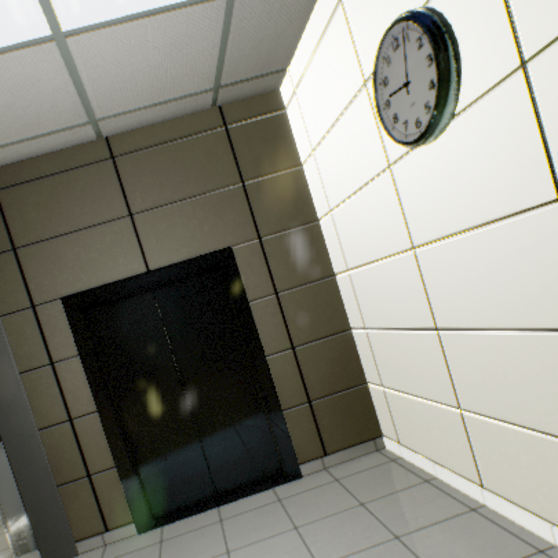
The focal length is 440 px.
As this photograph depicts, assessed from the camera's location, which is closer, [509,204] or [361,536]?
[509,204]

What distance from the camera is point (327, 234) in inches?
157

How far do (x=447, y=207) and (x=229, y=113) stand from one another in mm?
2282

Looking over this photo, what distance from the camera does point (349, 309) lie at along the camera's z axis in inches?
156

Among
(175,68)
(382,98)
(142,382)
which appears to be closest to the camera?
(382,98)

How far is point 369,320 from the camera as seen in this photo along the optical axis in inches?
142

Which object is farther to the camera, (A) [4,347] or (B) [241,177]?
(B) [241,177]

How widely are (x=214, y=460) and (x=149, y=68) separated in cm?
311

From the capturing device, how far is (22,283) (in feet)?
11.2

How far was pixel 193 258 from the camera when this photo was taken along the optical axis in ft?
12.3

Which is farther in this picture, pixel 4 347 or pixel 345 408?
pixel 345 408

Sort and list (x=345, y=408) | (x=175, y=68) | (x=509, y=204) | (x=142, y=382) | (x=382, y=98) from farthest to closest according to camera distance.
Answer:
(x=345, y=408) → (x=142, y=382) → (x=175, y=68) → (x=382, y=98) → (x=509, y=204)

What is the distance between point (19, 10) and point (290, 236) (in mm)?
2447

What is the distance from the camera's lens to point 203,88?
359 cm

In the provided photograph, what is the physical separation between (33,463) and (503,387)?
3.40m

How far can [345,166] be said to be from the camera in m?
3.34

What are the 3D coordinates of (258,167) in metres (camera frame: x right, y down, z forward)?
(-0.21, -0.94, 3.99)

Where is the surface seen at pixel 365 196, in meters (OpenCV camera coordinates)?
(0.56, -0.53, 3.17)

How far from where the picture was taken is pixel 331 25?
3.03 metres

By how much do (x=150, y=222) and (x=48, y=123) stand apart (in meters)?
1.04

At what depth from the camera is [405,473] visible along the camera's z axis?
3380 millimetres

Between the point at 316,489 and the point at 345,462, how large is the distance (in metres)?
0.50

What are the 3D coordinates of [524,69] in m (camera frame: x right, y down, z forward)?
(0.86, -0.73, 1.84)
